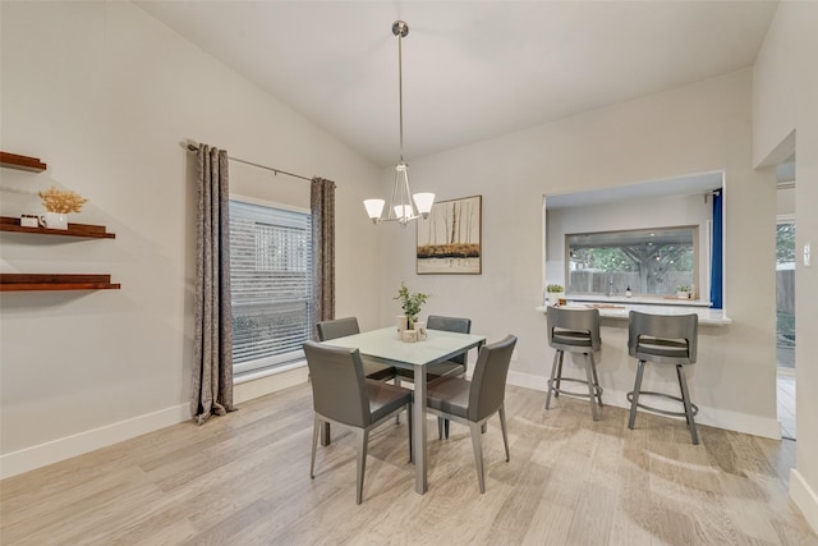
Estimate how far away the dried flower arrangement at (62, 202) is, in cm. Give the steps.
Opposite edges: (38, 193), (86, 203)
Physical size ≈ 31.9 cm
Size in pixels = sqrt((86 - 38)^2 + (203 - 193)^2) = 49 px
Focal length ≈ 340 px
Distance = focal length * physical size / size in pixels = 340 * 31.9 / 49 = 221.3 cm
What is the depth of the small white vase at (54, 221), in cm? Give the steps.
Opposite edges: (41, 219), (68, 221)
Physical size ≈ 18.2 cm
Size in pixels = sqrt((68 - 41)^2 + (221 - 219)^2) = 27 px
Distance = focal length * physical size / size in pixels = 340 * 18.2 / 27 = 229.2 cm
